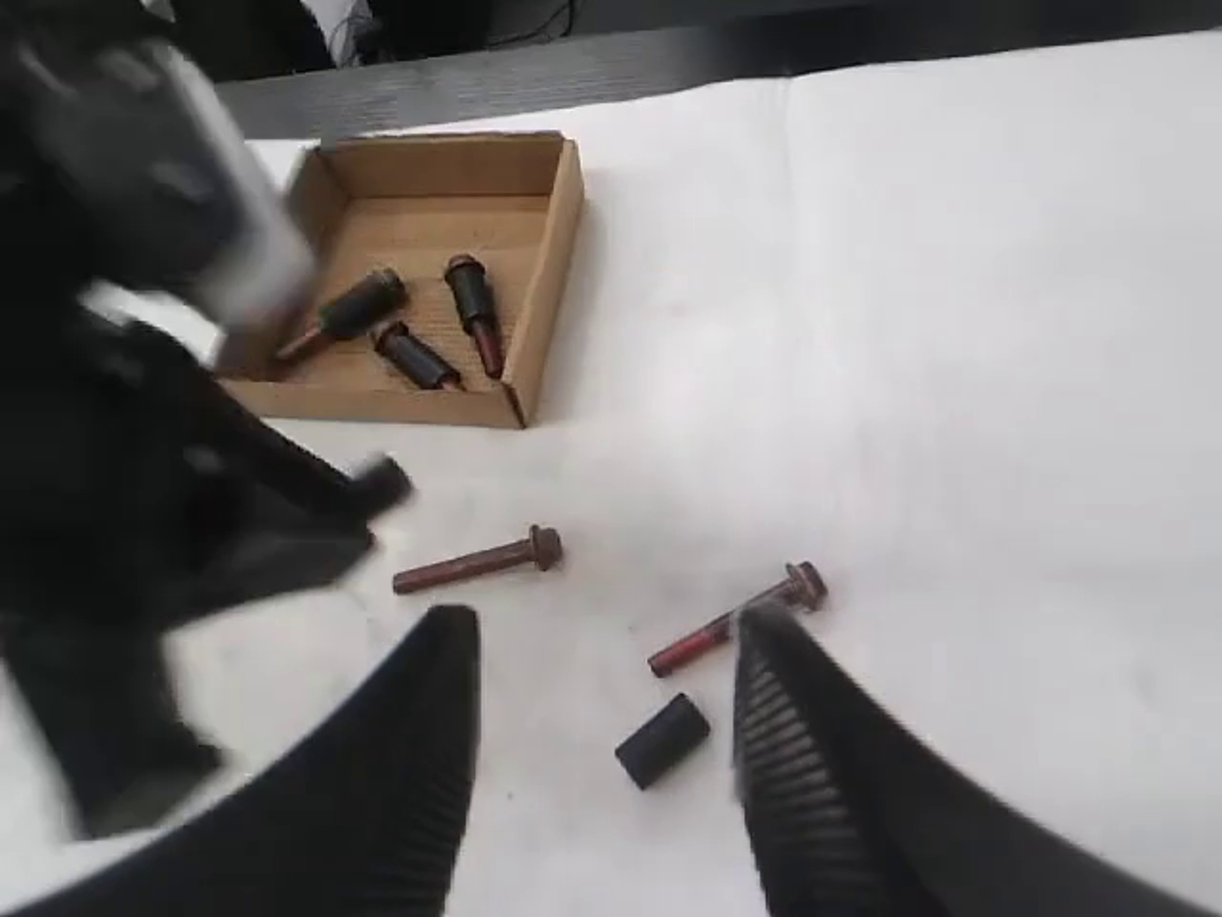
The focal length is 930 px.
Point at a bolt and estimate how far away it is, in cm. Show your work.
Location: (541, 549)
Opposite edges: (408, 570), (560, 544)
Span in the image = √((560 - 408)² + (570 - 544)²) = 154 px
Physical span ≈ 6.8 cm
Distance from the camera = focal length × physical span / span in the image = 930 × 6.8 / 154 = 41.1 cm
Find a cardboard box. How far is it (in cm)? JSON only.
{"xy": [379, 201], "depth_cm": 53.7}
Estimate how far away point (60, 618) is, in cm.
18.8
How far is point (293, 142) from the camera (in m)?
0.581
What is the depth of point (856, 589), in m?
0.371
